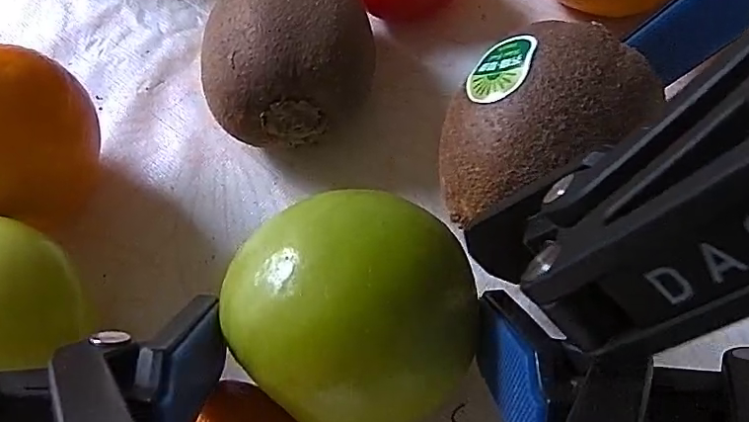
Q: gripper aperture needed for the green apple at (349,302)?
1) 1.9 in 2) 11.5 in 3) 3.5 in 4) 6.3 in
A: 1)
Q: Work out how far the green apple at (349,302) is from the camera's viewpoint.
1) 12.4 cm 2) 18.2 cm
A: 1)
